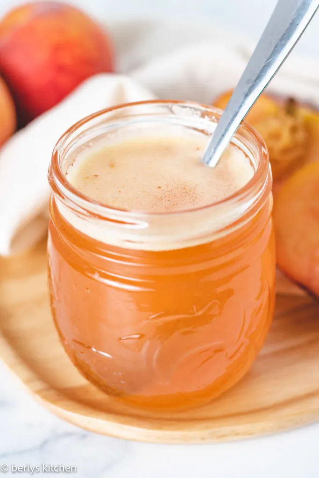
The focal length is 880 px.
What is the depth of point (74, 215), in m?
0.275
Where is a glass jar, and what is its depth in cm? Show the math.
Location: (160, 273)
Opposite edges: (143, 103), (174, 407)
Apparent size = √((174 − 143)² + (407 − 103)²) = 306 px
Actual size ≈ 9.8 cm
Distance = focal length × actual size / apparent size = 880 × 9.8 / 306 = 28.2 cm
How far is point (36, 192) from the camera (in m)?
0.380
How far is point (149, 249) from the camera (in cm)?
26.9
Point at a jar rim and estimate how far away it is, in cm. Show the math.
Location: (132, 214)
Opposite edges: (48, 174), (268, 159)
Apparent size = √((268 − 48)² + (174 − 159)²) = 221 px
Actual size ≈ 6.9 cm
Distance = focal length × actual size / apparent size = 880 × 6.9 / 221 = 27.5 cm
